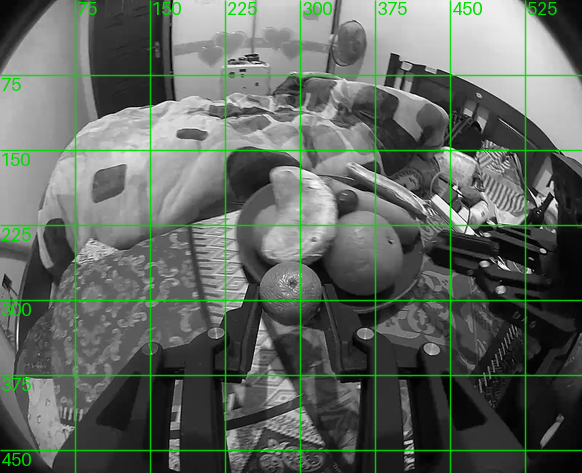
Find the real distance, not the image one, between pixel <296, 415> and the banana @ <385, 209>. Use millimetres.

183

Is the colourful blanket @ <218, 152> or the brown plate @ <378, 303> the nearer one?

brown plate

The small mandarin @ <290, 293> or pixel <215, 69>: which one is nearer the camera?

small mandarin @ <290, 293>

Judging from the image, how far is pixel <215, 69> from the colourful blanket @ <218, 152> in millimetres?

1664

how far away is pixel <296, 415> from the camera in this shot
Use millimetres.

116

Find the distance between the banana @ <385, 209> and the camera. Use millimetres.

189

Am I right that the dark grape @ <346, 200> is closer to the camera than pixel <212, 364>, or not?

No

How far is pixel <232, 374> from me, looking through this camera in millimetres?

62

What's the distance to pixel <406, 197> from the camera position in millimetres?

201

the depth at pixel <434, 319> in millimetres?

168

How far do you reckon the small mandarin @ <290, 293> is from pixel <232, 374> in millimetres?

47

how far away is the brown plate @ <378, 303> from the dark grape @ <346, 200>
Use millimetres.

85

